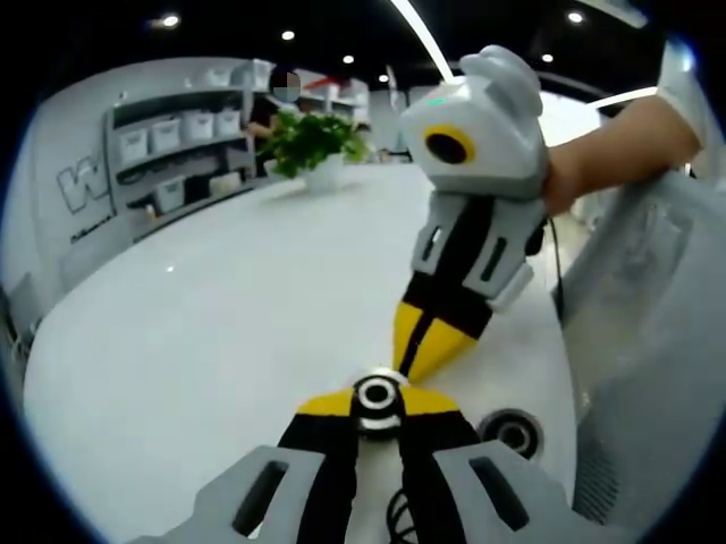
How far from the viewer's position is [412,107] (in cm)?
10.1

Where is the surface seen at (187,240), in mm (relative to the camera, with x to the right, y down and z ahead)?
(-467, -98, 484)

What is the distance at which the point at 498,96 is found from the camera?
7.8cm

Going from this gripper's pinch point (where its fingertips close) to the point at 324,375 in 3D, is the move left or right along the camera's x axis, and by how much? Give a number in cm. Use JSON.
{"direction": "left", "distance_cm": 3.6}

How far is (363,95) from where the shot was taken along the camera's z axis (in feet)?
11.943

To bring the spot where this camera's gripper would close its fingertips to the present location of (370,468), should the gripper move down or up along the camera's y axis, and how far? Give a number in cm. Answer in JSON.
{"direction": "down", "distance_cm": 4.3}

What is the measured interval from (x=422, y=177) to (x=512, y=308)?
910 mm

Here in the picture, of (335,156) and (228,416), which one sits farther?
(335,156)

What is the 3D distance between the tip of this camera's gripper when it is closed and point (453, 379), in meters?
0.063

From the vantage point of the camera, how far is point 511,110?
0.081 metres

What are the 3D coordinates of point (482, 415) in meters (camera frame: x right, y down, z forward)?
(0.069, 0.084, 0.121)

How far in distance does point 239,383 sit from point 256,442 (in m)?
0.053

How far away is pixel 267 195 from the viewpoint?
88.9 cm

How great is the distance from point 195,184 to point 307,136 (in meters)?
1.917

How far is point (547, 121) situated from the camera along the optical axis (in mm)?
3052

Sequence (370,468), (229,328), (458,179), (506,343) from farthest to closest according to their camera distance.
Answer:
(229,328)
(506,343)
(458,179)
(370,468)

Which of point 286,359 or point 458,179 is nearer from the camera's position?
point 458,179

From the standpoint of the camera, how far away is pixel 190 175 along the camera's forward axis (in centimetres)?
186.4

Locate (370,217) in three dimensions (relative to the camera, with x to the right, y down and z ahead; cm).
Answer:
(0.0, -12.4, 47.1)

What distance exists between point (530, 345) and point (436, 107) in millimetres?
183

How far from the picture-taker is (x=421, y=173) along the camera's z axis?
1087 mm

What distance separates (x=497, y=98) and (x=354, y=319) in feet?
0.638

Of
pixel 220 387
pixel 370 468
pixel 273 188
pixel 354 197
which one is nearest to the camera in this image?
pixel 370 468

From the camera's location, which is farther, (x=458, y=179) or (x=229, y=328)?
(x=229, y=328)

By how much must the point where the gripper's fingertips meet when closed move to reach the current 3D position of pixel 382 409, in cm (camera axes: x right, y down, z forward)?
(0.2, 0.5, -0.9)

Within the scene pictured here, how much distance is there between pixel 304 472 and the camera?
1.96 inches

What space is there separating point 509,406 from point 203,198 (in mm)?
2560
